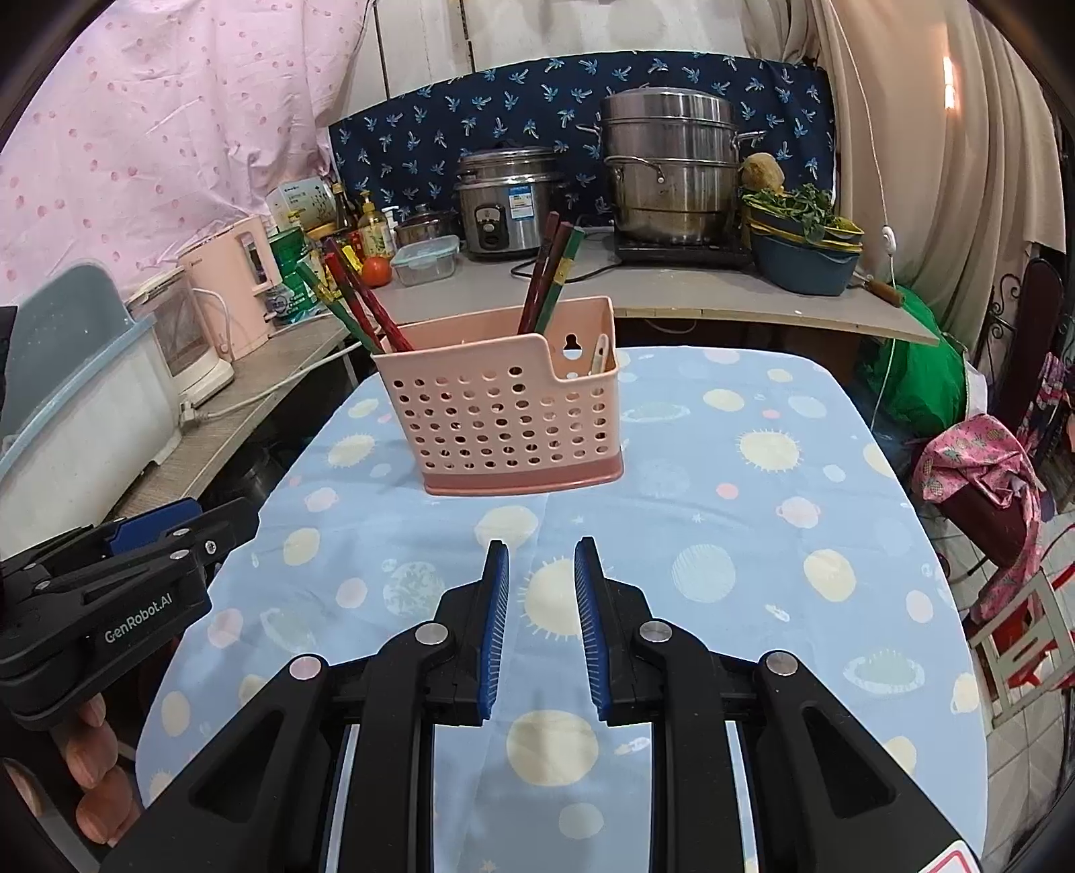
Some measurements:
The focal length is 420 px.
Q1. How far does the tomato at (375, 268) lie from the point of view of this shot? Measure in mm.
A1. About 839 millimeters.

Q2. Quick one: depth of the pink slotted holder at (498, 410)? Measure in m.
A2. About 0.318 meters.

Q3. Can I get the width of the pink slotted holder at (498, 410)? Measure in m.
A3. About 0.179 meters.

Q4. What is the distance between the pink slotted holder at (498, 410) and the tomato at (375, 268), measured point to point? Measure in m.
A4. About 0.738 meters.

